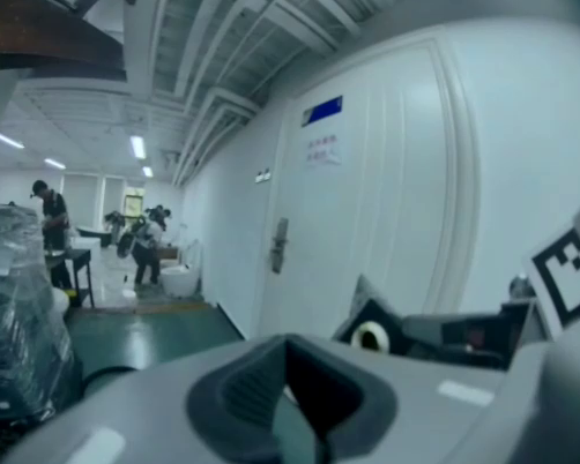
From where the picture was taken, the spot at pixel [212, 208] is about 7.7 ft away.
Measured from the camera, the spot at pixel [223, 217] is 6.3 ft away.
Of the spot at pixel [190, 270] and the spot at pixel [347, 276], the one in front from the camera's view is the spot at pixel [347, 276].
The camera is separated from the spot at pixel [392, 140] by 1.9 ft.
